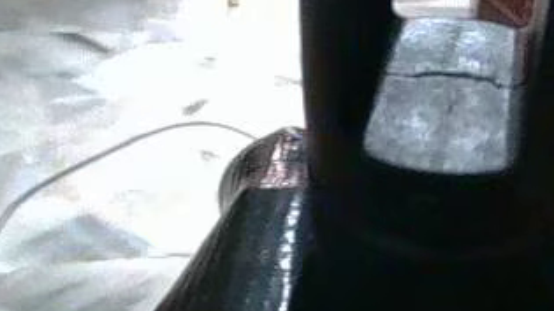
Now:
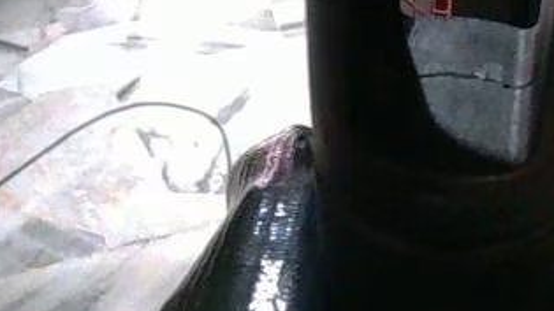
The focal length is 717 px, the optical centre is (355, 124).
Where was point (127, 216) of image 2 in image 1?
[174, 228]
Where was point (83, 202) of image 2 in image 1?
[135, 207]
